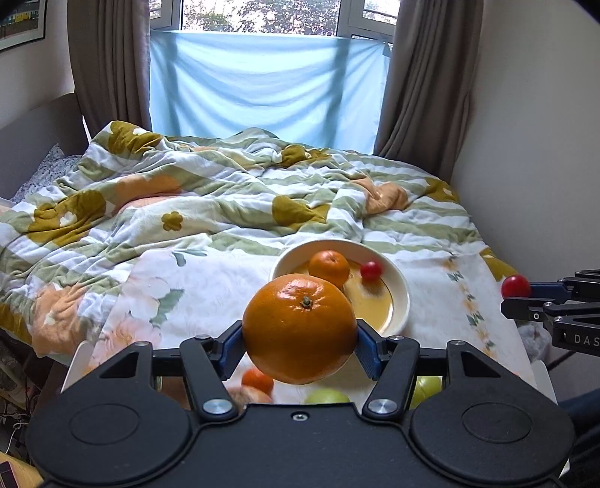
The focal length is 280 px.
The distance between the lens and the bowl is 0.44 meters.
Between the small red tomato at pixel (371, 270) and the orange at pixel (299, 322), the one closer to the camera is the orange.
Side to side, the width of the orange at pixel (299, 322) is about 0.05 meters.
